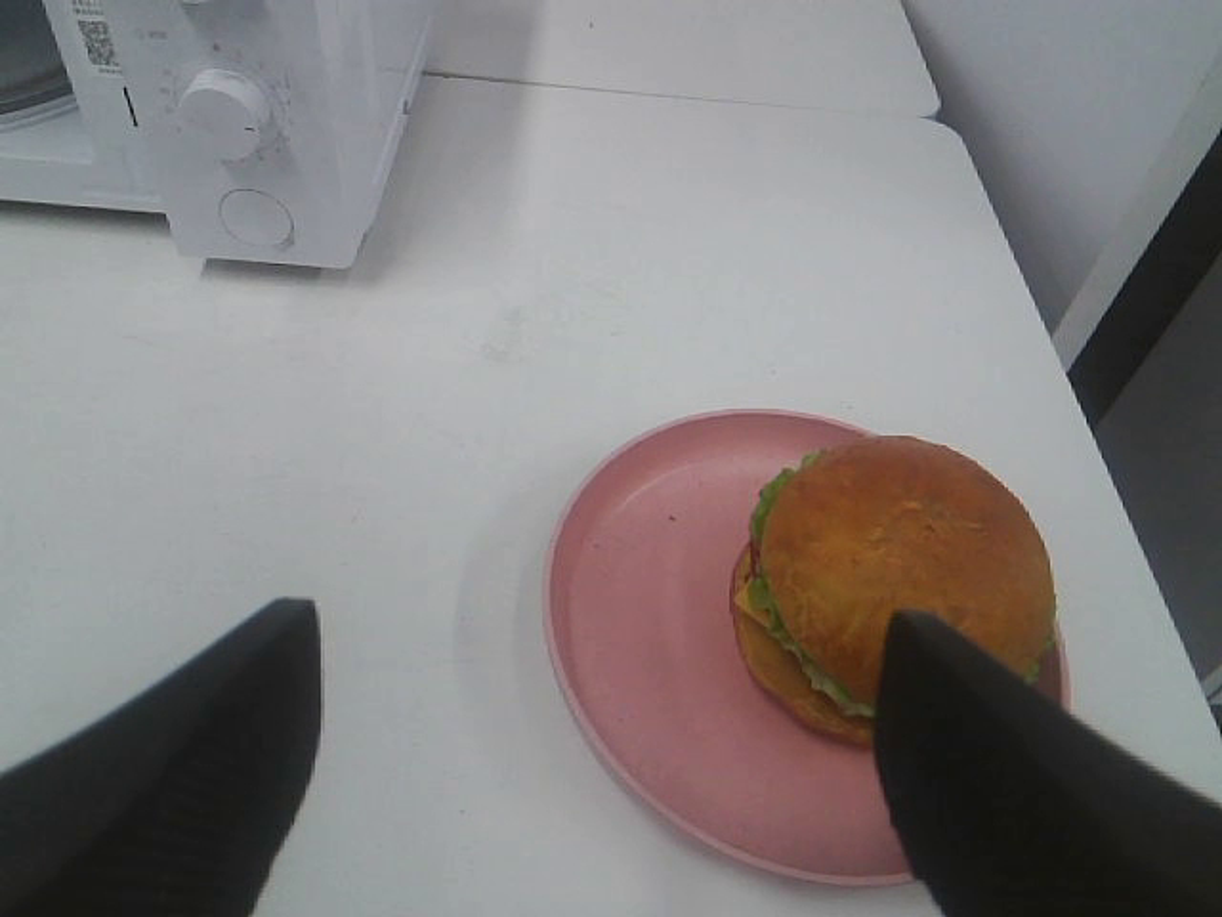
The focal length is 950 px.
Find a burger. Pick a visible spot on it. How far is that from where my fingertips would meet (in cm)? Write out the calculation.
Where the fingertips would meet: at (613, 671), depth: about 12.0 cm
Burger: at (881, 526), depth: about 31.8 cm
Ahead = object depth - fingertip depth = 31.8 - 12.0 = 19.8 cm
Right of the fingertips: about 8.9 cm
Down from the fingertips: about 0.3 cm
Distance = sqrt(ahead^2 + right^2 + down^2) = sqrt(19.8^2 + 8.9^2 + 0.3^2) = 21.7 cm
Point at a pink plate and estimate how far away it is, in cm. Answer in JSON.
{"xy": [663, 698], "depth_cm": 36.7}
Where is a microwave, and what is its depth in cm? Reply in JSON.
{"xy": [243, 119], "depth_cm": 43.2}
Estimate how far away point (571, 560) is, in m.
0.399
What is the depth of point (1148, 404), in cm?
63.6
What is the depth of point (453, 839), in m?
0.333
